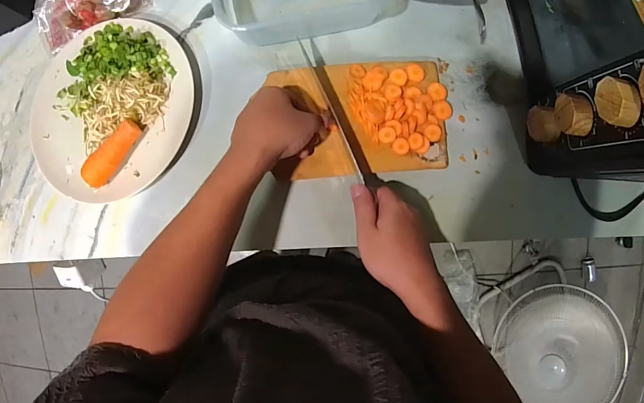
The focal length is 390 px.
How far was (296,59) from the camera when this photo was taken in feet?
1.529

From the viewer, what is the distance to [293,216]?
1.520ft

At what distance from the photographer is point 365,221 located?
389 millimetres

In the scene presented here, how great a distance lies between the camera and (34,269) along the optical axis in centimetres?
137.7

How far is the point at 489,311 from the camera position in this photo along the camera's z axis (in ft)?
4.486

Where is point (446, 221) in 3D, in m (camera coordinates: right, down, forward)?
(0.155, 0.021, 0.465)

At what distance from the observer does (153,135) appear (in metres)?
0.453

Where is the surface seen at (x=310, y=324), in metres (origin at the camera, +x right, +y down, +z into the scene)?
(-0.008, 0.102, 0.314)

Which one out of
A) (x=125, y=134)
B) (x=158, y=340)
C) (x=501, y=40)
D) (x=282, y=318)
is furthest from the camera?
(x=501, y=40)

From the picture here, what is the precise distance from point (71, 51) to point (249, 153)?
356mm

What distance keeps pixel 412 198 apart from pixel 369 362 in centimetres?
23.6

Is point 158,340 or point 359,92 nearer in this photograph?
point 158,340

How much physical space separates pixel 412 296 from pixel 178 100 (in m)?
0.350

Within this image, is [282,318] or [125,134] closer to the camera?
[282,318]

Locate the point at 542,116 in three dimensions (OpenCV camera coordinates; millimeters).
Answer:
(250, -103, 382)

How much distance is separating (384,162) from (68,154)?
1.369ft

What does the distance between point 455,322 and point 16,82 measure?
2.275ft

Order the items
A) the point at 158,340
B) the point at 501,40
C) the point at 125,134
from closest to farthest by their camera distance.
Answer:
the point at 158,340 < the point at 125,134 < the point at 501,40

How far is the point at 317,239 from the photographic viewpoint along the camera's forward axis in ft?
1.542

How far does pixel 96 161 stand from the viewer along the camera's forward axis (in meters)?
0.414

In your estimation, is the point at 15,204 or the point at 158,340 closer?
the point at 158,340

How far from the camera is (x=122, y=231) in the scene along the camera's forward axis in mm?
462

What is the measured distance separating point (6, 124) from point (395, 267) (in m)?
0.600
